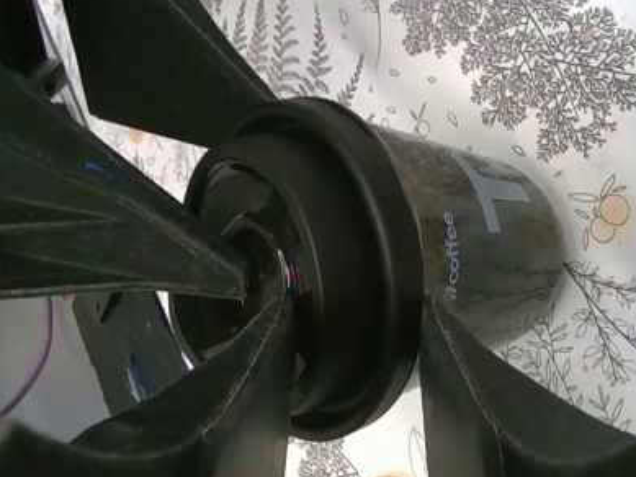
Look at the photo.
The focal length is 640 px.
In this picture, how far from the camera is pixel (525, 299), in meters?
About 0.194 meters from the camera.
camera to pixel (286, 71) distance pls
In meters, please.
0.326 meters from the camera.
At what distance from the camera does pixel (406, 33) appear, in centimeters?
Depth: 26.3 centimeters.
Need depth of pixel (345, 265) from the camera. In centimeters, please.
I'd estimate 13.9 centimeters.
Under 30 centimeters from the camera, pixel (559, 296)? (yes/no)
yes
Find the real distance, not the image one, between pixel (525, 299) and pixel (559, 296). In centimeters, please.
Around 2.7 centimeters.
